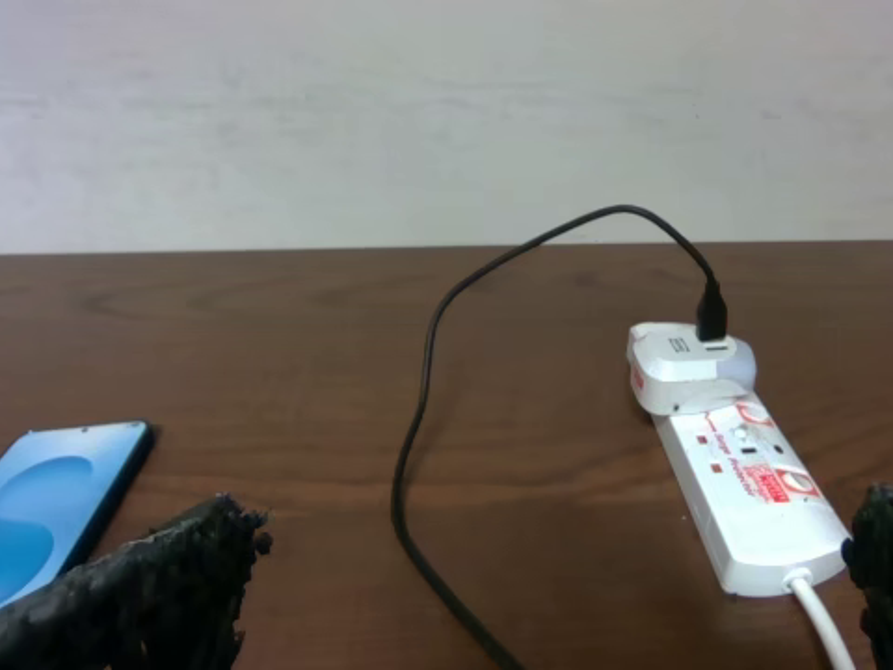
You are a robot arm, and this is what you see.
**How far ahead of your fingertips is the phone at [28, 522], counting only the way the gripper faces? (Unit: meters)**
~0.154 m.

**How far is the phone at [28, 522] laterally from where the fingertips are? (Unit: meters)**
Left: 0.250 m.

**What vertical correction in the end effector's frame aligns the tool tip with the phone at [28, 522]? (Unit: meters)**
Down: 0.134 m.

